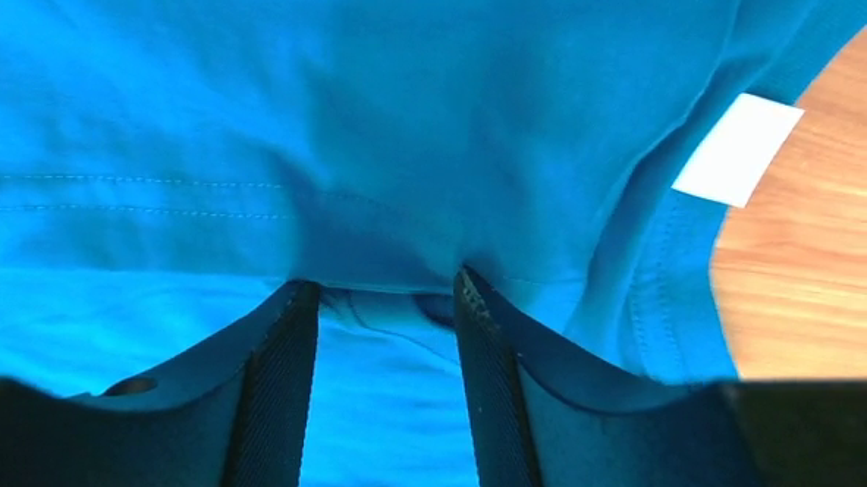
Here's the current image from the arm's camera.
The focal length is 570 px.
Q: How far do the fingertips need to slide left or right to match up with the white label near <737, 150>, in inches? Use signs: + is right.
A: 3
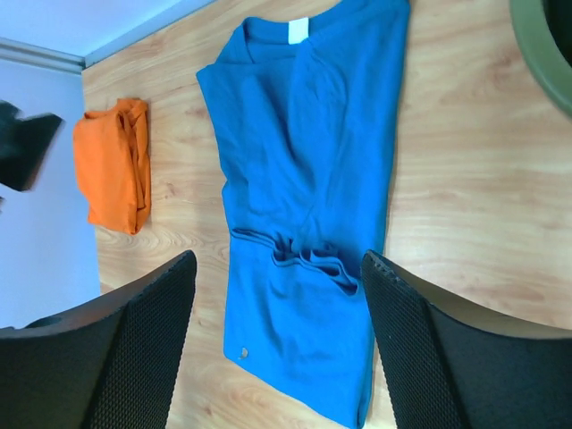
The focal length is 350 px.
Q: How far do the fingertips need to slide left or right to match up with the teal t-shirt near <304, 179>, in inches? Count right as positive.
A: 1
